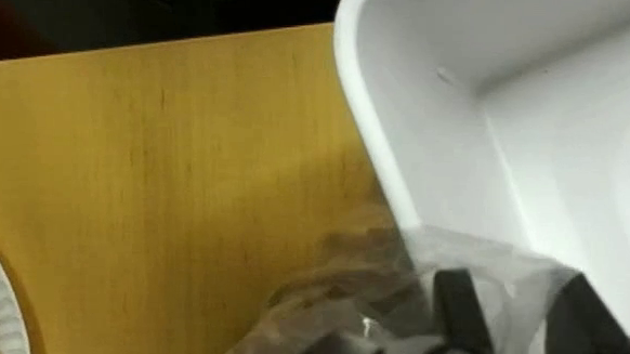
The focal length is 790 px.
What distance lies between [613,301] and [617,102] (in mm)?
84

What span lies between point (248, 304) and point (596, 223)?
16.9cm

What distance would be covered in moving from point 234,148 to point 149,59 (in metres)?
0.064

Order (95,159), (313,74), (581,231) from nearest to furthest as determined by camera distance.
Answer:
(581,231)
(313,74)
(95,159)

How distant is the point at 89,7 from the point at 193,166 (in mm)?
961

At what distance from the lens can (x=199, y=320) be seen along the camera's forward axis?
397 mm

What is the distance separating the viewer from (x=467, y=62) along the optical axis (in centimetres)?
30.0

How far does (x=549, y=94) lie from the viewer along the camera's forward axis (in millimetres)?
337

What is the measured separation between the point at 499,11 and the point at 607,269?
0.131 meters

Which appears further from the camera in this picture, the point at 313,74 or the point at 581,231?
the point at 313,74

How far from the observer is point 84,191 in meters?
0.422

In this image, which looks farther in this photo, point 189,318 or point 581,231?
point 189,318

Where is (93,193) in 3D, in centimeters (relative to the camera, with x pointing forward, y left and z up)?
(42.0, 11.3, -0.9)

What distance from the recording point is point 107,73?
41.9 centimetres

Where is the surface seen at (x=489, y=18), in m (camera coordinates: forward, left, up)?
(0.267, -0.059, 0.053)

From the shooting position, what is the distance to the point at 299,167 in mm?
382

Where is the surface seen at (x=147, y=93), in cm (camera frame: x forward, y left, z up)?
(41.1, 8.3, 4.1)

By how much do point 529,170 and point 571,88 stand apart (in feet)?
0.127

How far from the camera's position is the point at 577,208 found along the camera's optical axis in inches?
13.12

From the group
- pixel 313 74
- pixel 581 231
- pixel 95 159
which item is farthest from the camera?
pixel 95 159

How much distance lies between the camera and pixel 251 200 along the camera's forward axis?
390 millimetres

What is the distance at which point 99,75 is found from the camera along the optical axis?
0.420 m
